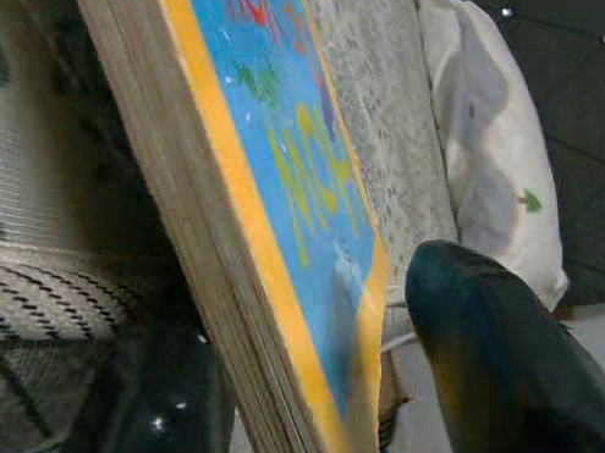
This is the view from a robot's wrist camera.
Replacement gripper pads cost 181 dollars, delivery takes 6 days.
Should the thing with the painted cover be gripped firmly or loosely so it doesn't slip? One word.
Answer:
Firmly
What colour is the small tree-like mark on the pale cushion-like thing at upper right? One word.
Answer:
Green
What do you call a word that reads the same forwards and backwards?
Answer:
It's called a palindrome.
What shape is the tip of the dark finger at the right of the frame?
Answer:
It's rounded, like a blunt fingertip.
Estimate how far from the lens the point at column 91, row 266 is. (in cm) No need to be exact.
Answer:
8 cm
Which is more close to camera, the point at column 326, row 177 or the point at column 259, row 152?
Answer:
The point at column 259, row 152
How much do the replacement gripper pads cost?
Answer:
The replacement gripper pads cost 181 dollars.
